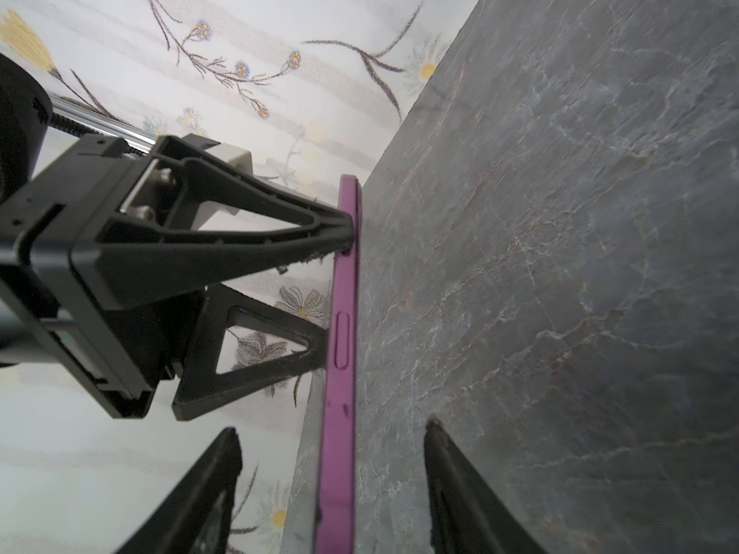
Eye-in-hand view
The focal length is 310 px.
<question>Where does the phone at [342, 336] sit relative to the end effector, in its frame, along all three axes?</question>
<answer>About 5 millimeters to the right, 32 millimeters up and 8 millimeters forward.</answer>
